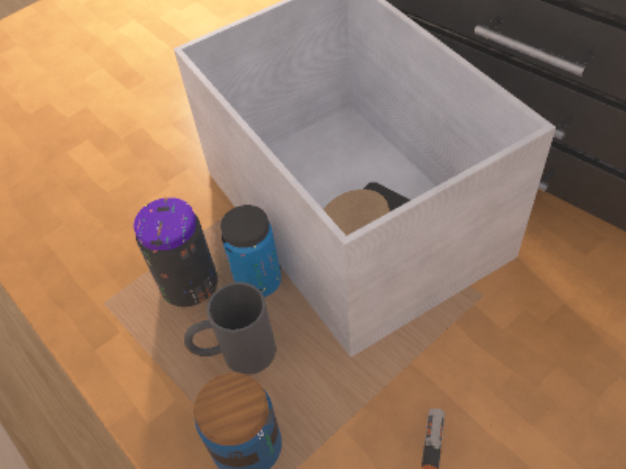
Measure the straight-line distance from the jar at x=175, y=250 to the mug at x=236, y=313. Measure in cm.

10.5 cm

Measure the straight-line distance from point x=314, y=61 to point x=203, y=135. Measure in cm.

19.6 cm

Measure the straight-line distance from point x=283, y=269 to the battery at x=433, y=440. Measure in cm.

30.0 cm

Measure the straight-line distance from point x=576, y=91 to point x=238, y=182. Measure in cm.

42.1 cm

Measure the straight-line distance from point x=615, y=338 to point x=202, y=307. Measure in cm.

50.5 cm

i need the depth for the jar at x=175, y=250
Measure in cm.

75.7 cm

